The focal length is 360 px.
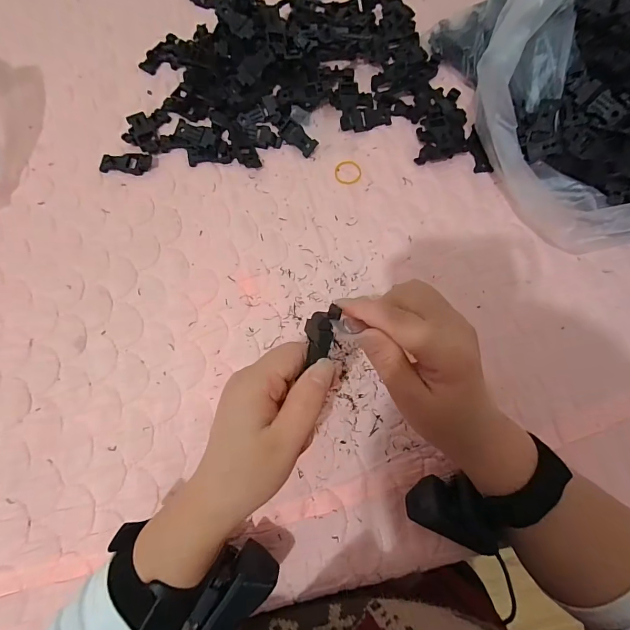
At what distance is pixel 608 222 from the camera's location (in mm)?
314

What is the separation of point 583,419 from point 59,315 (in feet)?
1.556

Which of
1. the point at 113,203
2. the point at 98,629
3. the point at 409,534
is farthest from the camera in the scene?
the point at 113,203

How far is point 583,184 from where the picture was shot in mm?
345

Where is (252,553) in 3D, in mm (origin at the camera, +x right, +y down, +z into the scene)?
(-43, 165, 252)

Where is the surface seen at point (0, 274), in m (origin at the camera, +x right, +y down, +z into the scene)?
(-0.298, -0.038, 0.344)

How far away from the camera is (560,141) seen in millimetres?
348

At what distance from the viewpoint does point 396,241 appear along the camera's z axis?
0.361m

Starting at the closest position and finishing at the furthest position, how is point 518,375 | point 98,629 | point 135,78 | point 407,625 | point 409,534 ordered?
point 98,629
point 407,625
point 409,534
point 518,375
point 135,78

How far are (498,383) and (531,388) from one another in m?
0.029

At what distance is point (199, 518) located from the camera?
203 mm

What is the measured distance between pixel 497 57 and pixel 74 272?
427mm

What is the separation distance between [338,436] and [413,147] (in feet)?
1.017

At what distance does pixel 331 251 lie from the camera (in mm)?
356

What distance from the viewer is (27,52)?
43.5cm

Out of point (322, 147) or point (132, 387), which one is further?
point (322, 147)

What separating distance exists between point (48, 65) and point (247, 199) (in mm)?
306

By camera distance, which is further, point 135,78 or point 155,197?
point 135,78

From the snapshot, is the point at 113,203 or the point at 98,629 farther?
the point at 113,203

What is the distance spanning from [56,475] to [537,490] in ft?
1.172

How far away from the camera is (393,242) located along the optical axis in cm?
36.1

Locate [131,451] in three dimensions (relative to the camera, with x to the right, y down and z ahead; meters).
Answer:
(-0.151, 0.112, 0.299)

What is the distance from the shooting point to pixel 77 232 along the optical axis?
1.178 ft
